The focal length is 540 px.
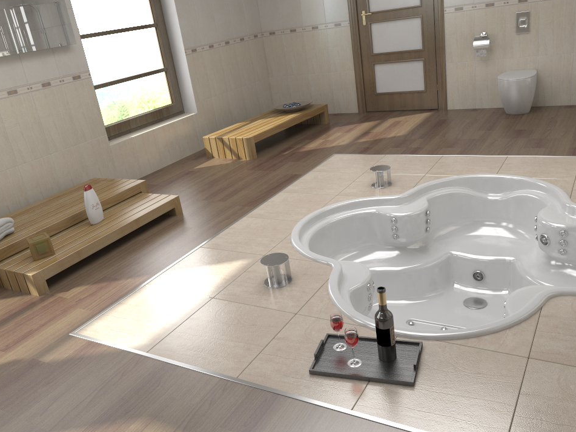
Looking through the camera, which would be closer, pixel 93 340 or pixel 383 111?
pixel 93 340

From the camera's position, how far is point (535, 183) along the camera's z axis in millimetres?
3576

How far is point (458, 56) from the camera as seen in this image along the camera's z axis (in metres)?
5.72

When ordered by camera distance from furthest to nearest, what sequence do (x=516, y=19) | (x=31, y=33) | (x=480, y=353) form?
(x=516, y=19)
(x=31, y=33)
(x=480, y=353)

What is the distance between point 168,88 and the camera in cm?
571

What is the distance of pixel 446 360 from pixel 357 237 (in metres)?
1.76

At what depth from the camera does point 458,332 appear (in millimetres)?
2168

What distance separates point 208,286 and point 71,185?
226 centimetres

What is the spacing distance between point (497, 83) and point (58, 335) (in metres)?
4.88

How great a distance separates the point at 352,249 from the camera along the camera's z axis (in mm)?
3775

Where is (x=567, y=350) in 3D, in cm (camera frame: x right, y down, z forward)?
(104, 50, 201)

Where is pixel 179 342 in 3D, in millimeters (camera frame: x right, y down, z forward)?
(-493, 573, 2436)

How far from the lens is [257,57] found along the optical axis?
22.1ft

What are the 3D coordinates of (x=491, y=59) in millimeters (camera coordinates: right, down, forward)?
(2100, -1619, 5569)

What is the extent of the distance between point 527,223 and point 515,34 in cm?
260

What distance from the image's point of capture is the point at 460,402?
1842mm

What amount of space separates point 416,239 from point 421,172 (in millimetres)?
701

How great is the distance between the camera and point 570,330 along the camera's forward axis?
211 centimetres

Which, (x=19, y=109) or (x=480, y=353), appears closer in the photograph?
(x=480, y=353)

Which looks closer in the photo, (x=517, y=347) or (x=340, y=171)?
(x=517, y=347)

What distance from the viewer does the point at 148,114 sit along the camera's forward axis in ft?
17.9

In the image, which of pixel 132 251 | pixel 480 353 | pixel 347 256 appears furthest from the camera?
pixel 347 256

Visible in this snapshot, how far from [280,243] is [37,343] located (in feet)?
4.69
